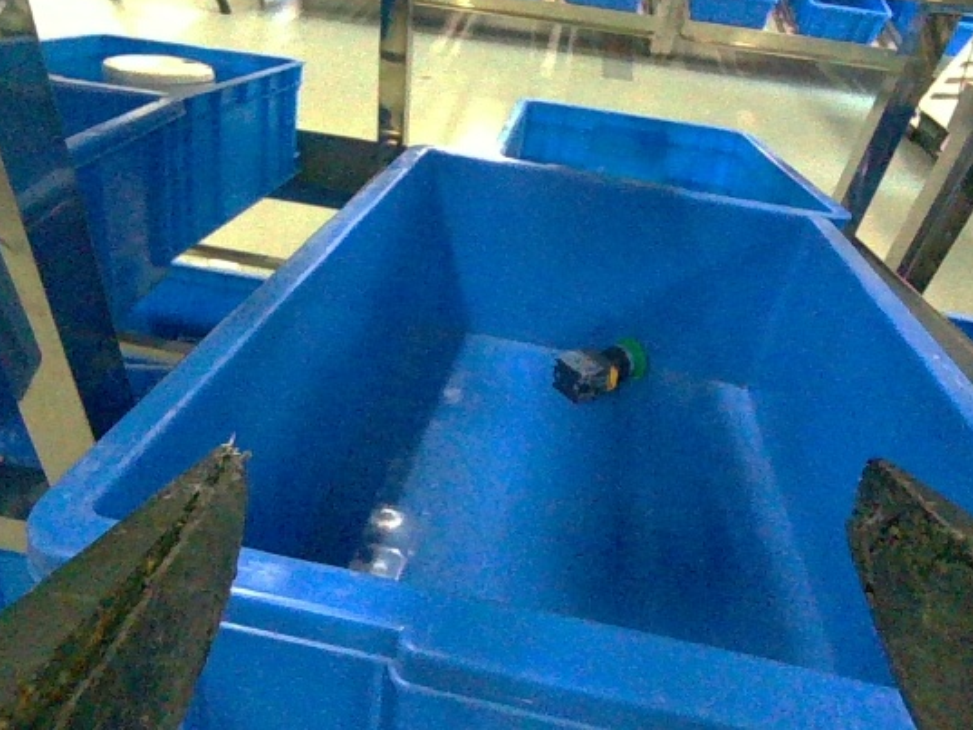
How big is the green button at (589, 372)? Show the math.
Actual size: about 8.7 cm
Opposite edges: (552, 380), (646, 362)
Size in the image = sqrt((646 - 552)^2 + (380 - 362)^2) = 96 px
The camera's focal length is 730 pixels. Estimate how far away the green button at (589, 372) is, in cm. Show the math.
Depth = focal length * actual size / size in the image = 730 * 8.7 / 96 = 66.2 cm
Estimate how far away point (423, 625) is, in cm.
19.0
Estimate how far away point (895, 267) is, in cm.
101.8
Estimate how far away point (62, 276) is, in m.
0.331
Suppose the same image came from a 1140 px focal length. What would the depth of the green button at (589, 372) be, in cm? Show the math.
Depth = focal length * actual size / size in the image = 1140 * 8.7 / 96 = 103.3 cm
